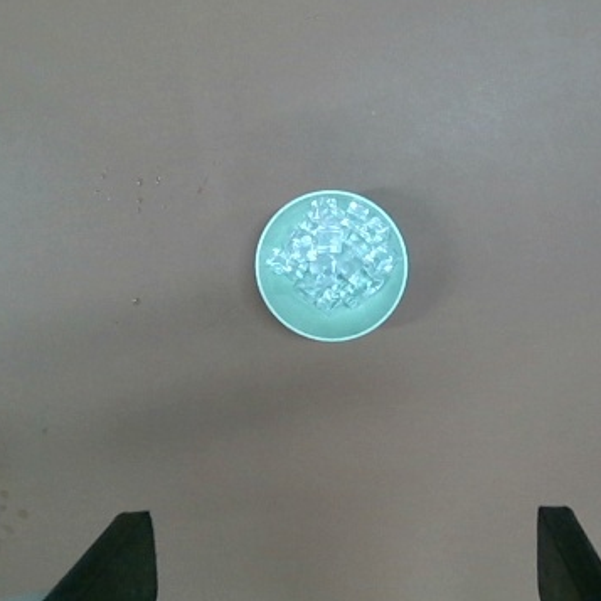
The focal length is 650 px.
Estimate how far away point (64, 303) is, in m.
0.630
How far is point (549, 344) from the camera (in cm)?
63.7
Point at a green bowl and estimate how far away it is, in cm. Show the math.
Pixel: (342, 324)
Endpoints: (256, 265), (406, 265)
Size in the image = 406 - 256 = 150 px
Actual size ≈ 13.3 cm
Depth = focal length * actual size / size in the image = 650 * 13.3 / 150 = 57.6 cm
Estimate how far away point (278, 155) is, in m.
0.609
